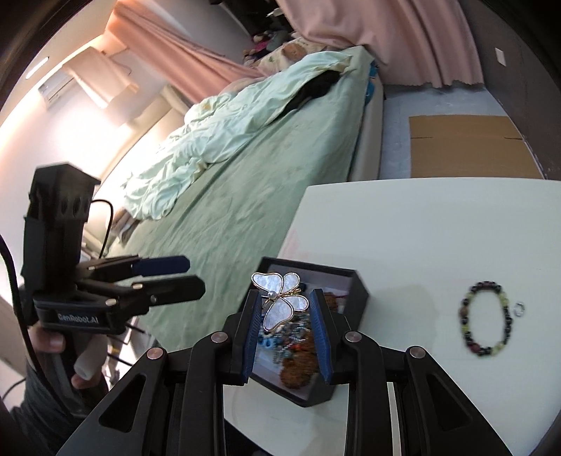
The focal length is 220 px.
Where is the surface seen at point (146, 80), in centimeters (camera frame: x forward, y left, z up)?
(151.5, 151.5, 178.9)

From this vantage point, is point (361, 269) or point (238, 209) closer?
point (361, 269)

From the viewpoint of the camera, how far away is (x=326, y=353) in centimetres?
7.2

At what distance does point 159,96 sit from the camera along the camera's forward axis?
1.685 metres

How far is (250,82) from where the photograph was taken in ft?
4.152

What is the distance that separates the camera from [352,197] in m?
0.282

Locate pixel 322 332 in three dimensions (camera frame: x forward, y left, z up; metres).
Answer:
(0.082, -0.016, -0.037)

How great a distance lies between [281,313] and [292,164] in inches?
14.21

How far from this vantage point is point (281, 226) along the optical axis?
0.339m

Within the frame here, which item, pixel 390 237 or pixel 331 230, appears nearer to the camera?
pixel 390 237

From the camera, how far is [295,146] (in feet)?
1.526

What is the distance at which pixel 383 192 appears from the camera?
25.6 cm

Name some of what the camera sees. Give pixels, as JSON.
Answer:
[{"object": "bead bracelet", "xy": [486, 317]}, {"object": "small ring", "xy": [519, 309]}]

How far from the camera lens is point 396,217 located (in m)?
0.228

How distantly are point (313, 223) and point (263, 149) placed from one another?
354 mm

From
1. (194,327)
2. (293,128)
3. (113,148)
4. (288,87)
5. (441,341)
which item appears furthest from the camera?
(113,148)

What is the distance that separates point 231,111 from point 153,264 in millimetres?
1120

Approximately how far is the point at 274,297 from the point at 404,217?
18.2cm
